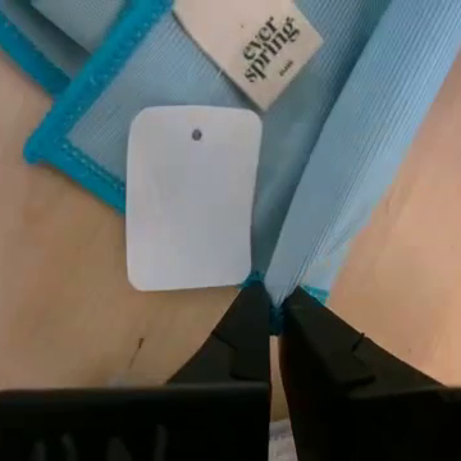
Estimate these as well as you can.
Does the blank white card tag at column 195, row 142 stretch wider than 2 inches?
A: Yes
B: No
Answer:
B
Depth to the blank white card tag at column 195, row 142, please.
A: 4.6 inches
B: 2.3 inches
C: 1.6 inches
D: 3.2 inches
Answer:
A
